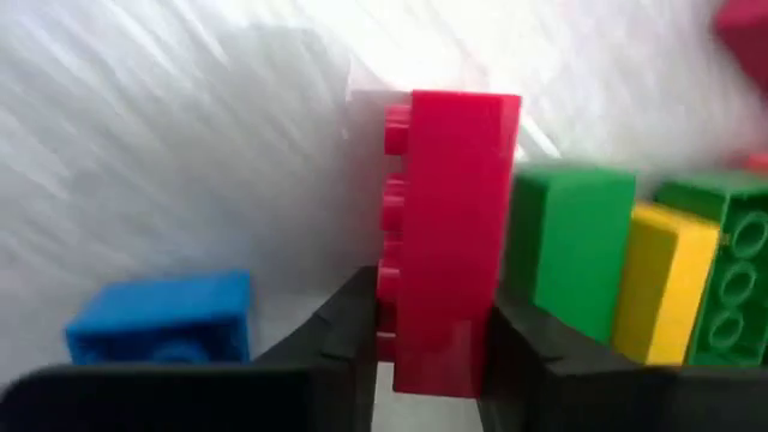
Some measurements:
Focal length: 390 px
Which horizontal direction in the frame leads the red brick seen at (450, 216) to the blue block seen at (162, 315)?
left
In the robot's view, is the red brick seen at (450, 216) narrower than 1 cm? Answer yes or no.
no
The red brick seen at (450, 216) doesn't move. Which direction in the frame, up or down, does the blue block seen at (162, 315) have to travel to reach it?
up
